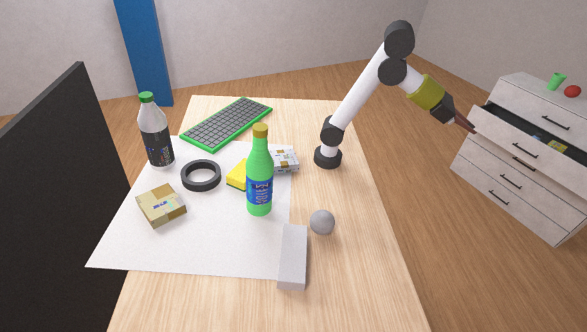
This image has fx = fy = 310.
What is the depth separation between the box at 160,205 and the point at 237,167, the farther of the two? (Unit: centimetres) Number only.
10.9
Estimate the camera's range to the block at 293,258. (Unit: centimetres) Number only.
60.8
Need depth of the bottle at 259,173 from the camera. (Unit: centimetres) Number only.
62.7
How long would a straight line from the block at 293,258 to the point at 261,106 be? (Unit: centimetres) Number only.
60.2
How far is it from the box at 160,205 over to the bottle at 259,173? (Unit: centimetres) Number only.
24.2
